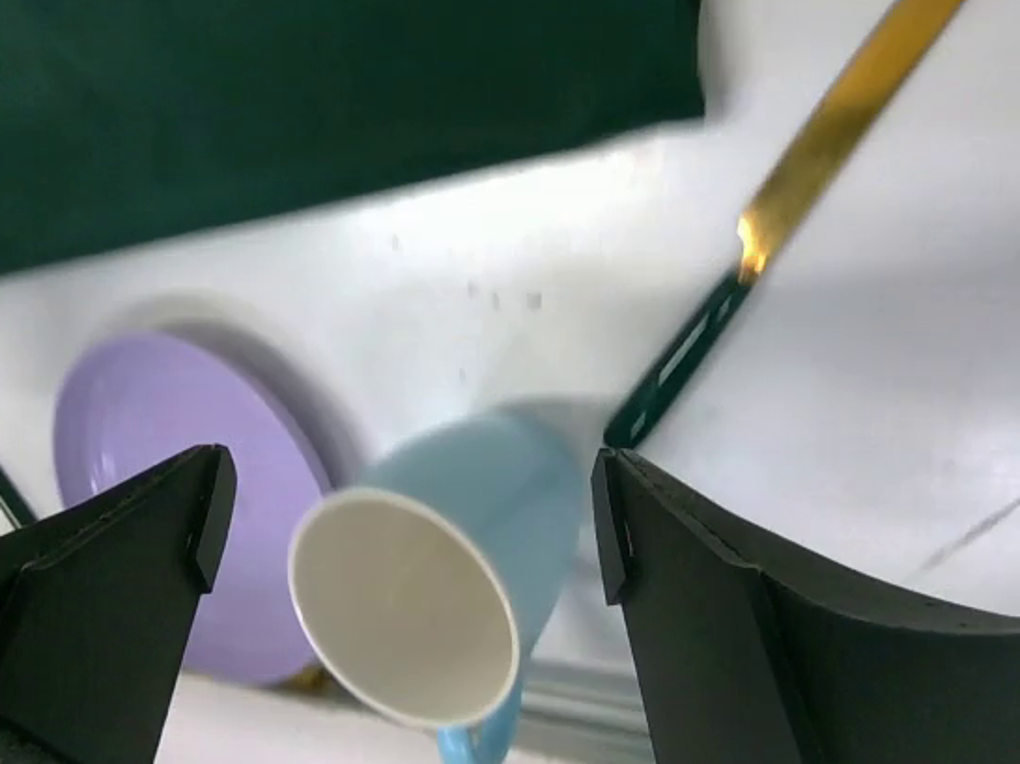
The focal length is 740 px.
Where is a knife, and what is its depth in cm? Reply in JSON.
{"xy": [910, 28], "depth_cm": 20.5}
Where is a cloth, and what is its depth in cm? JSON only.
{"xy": [88, 90], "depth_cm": 34.5}
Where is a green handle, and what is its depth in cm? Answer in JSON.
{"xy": [665, 380], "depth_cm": 26.2}
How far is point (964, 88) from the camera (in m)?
0.20
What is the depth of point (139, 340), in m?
0.36
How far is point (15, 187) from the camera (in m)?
0.39
